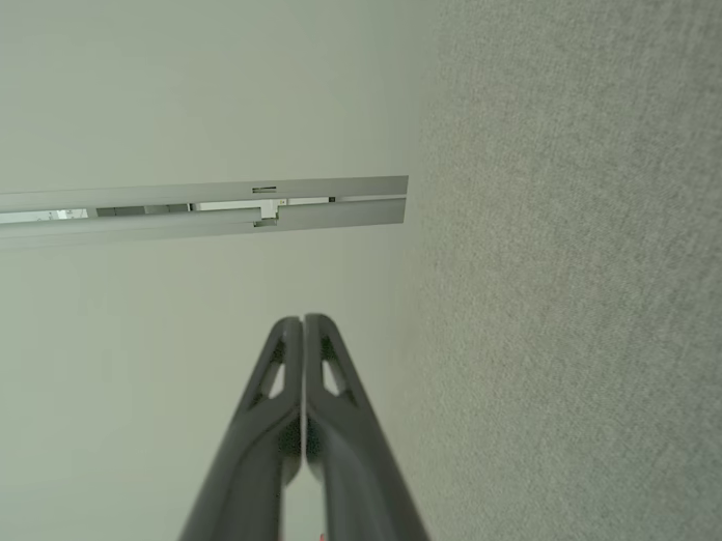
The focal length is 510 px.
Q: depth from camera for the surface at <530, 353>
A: Estimated at 10.0 inches.
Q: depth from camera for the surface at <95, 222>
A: Estimated at 28.1 inches.
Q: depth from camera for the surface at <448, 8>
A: Estimated at 14.0 inches.
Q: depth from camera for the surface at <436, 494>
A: Estimated at 15.2 inches.
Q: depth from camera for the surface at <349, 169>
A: Estimated at 29.6 inches.
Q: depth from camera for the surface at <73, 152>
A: Estimated at 26.1 inches.
